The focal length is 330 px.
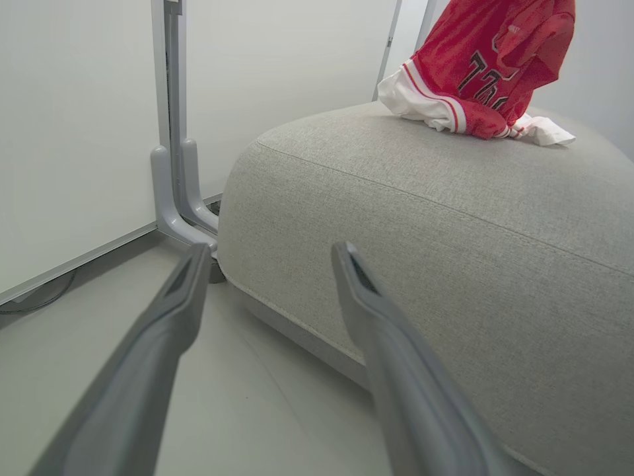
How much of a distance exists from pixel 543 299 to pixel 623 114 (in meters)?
1.227

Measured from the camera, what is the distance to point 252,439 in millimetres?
429

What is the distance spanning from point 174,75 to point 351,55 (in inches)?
29.38

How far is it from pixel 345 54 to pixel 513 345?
105.4cm

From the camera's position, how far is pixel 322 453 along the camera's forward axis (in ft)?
1.427

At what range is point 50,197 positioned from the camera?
44.8 cm

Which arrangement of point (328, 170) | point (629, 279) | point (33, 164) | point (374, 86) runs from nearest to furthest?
point (629, 279) → point (328, 170) → point (33, 164) → point (374, 86)

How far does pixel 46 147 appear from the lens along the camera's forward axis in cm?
41.7

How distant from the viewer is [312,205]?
373 mm

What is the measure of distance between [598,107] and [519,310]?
4.018 feet

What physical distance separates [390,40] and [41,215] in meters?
1.409

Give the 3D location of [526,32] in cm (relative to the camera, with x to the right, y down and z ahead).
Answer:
(24.0, -23.5, 37.5)

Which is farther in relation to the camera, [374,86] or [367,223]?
[374,86]

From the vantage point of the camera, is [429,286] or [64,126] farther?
[64,126]

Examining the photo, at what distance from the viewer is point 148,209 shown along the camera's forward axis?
0.634m

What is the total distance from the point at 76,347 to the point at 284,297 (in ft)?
1.162

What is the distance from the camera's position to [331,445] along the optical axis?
0.446m

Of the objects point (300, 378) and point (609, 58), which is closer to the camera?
point (300, 378)

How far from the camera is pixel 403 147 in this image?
390 mm

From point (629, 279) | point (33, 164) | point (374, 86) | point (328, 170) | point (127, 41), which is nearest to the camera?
point (629, 279)

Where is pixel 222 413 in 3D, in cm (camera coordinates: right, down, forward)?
(-13.4, 24.9, 44.6)

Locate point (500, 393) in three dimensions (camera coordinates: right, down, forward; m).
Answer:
(0.178, 0.151, 0.332)

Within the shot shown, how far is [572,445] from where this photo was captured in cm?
31.5
